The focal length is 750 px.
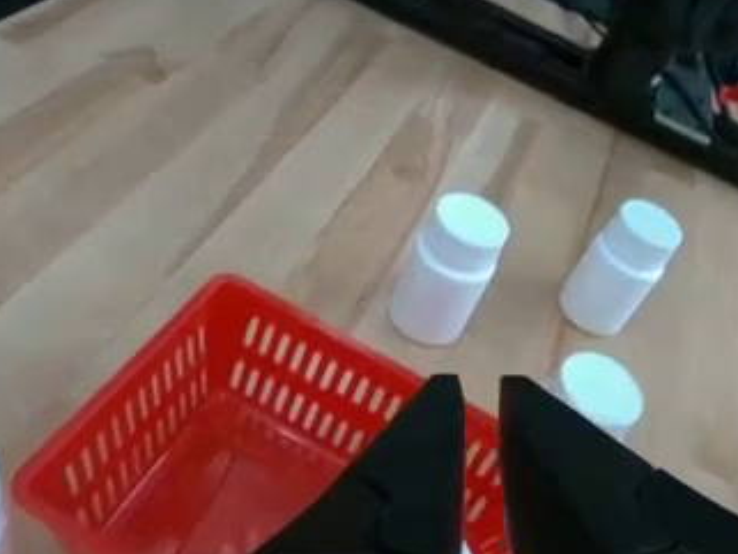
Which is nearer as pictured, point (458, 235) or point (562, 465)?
point (562, 465)

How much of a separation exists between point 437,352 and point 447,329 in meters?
0.014

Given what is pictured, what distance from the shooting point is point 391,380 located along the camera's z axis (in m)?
0.284

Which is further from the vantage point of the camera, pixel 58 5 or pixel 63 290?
pixel 58 5

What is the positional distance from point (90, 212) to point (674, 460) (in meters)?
0.314

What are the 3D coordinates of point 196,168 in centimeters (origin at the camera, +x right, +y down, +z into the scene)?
(-9.3, -5.9, 41.6)

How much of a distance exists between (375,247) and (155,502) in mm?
185

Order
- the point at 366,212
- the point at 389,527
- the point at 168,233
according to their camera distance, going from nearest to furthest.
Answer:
the point at 389,527
the point at 168,233
the point at 366,212

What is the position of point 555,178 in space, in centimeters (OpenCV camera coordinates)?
(12.9, -6.8, 51.0)

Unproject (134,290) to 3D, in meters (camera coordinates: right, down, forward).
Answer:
(-0.106, 0.006, 0.349)

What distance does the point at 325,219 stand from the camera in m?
0.417

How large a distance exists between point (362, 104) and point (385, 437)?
0.443 metres

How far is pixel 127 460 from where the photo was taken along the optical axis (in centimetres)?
26.6

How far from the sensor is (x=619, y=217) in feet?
1.240

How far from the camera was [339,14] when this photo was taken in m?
0.580

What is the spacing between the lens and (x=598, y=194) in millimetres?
512

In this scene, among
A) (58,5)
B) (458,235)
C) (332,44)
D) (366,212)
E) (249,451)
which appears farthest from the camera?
(332,44)

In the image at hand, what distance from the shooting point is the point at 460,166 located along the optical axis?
48.8cm

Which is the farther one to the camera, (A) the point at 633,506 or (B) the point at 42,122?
(B) the point at 42,122

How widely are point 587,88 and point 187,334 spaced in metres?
0.415

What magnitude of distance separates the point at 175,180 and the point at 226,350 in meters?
0.137

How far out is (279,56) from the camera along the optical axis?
0.519m

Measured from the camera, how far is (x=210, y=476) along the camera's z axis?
11.53 inches
